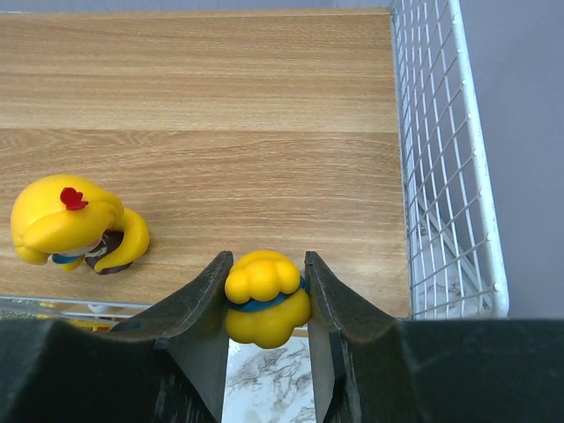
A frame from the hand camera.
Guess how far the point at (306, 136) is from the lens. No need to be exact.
approx. 7 inches
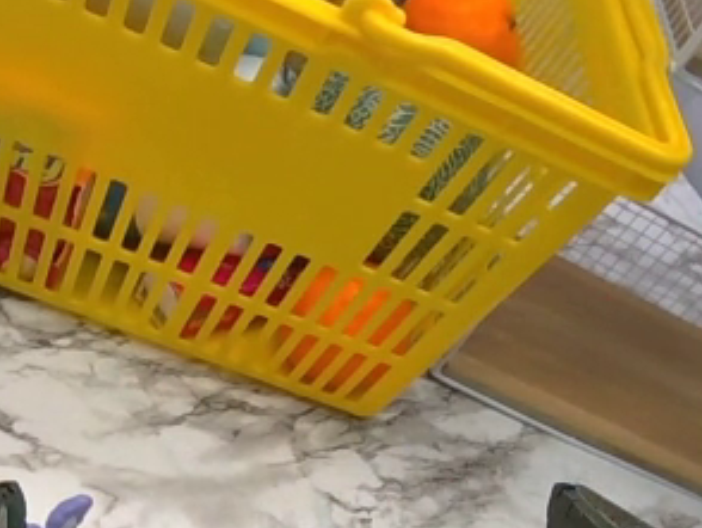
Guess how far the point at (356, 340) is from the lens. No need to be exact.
approx. 19 inches
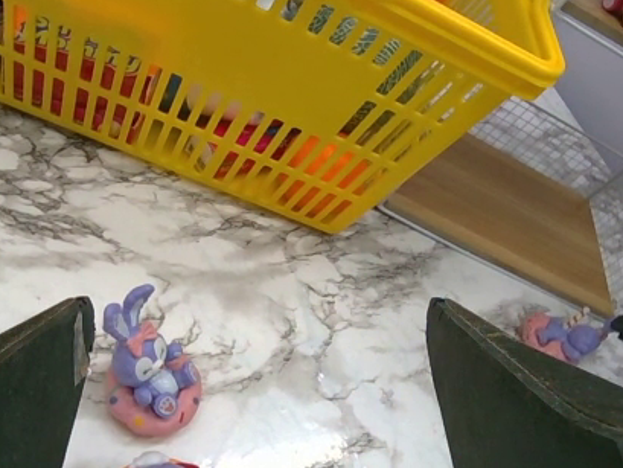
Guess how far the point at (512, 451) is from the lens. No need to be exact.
approx. 4 inches
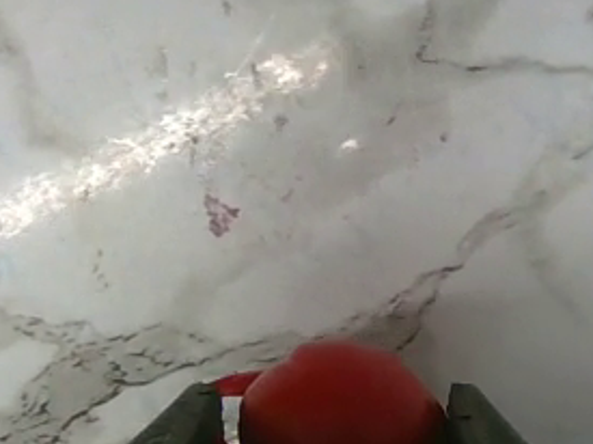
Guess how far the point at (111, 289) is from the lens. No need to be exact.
approx. 7 inches
